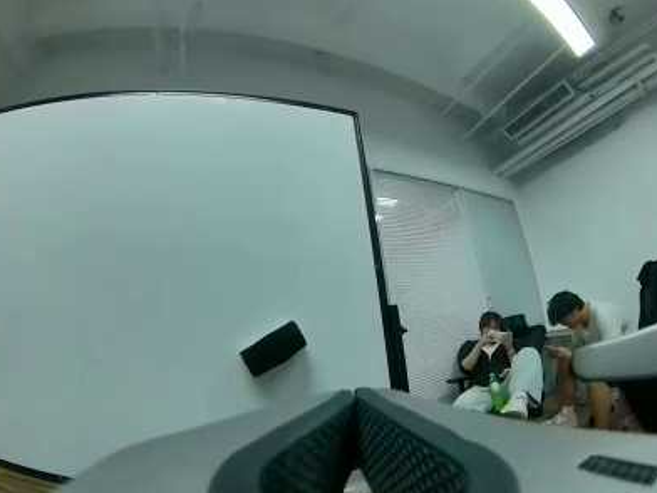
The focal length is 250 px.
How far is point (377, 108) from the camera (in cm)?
243.3
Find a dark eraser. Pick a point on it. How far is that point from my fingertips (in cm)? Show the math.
Where the fingertips would meet: at (373, 379), depth ≈ 11.0 cm
Dark eraser: at (272, 347), depth ≈ 40.6 cm
Ahead = object depth - fingertip depth = 40.6 - 11.0 = 29.6 cm
Right of the fingertips ≈ -15.0 cm
Down from the fingertips ≈ 9.1 cm
Straight-line distance = √(ahead² + right² + down²) = √(29.6² + (-15.0)² + 9.1²) = 34.4 cm
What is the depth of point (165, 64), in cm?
146.4
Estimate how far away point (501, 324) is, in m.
1.791
